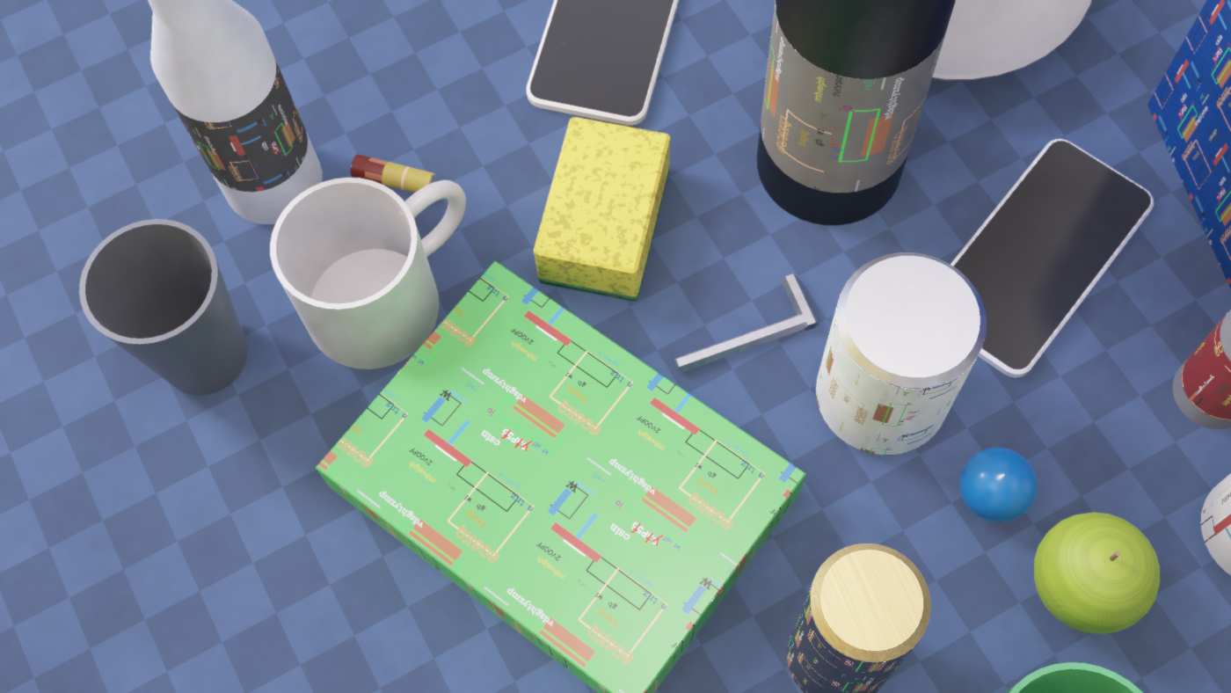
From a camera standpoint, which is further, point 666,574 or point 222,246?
point 222,246

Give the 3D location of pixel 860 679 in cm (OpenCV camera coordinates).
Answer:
(11.3, 15.4, 66.4)

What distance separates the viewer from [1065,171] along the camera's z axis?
0.855 metres

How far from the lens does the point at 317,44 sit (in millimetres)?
916

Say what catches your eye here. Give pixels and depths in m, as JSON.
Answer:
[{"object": "hex key", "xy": [758, 335], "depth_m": 0.819}, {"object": "box", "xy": [563, 484], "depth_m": 0.759}]

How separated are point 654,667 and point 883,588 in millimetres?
142

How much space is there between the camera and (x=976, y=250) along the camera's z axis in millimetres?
836

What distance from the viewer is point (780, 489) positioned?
2.475 ft

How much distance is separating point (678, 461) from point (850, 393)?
98 mm

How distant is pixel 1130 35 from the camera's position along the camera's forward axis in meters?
0.901

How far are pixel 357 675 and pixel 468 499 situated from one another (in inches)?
4.33

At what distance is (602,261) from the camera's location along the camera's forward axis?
804 mm

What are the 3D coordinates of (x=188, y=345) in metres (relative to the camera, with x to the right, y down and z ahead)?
(-0.222, -0.001, 0.748)

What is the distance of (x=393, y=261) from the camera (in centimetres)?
84.9

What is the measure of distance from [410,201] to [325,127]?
0.453 feet

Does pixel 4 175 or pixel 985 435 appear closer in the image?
pixel 985 435

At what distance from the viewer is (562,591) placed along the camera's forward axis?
29.00 inches

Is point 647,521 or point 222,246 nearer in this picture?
point 647,521
